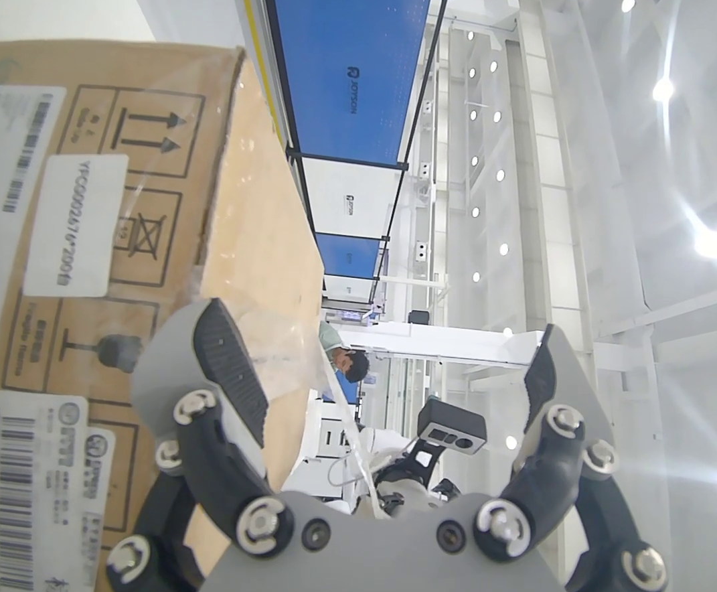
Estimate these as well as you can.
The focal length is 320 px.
> Please compare the labelled box at [80, 224] and point [370, 18] and say which is nearer to the camera.
the labelled box at [80, 224]
> Please compare point [553, 134] and point [277, 534] and say which is nearer to the camera.
point [277, 534]
> Please compare point [71, 329] and point [276, 167] and say which is nearer to the camera.
point [71, 329]
> Please compare point [387, 365] and point [363, 120] and say which is nearer to the camera.
point [363, 120]
> Now find how far point [387, 365] is from the labelled box at [80, 224]. Answer in millimeters. A rough figure will do. Say it as you would aloud.
six thousand nine hundred forty-six millimetres
> What is the Euclidean distance between point [277, 534] and point [363, 120] (millimeters)? A rough figure will do. Say it as you would aloud.
two thousand nine hundred eighty-eight millimetres
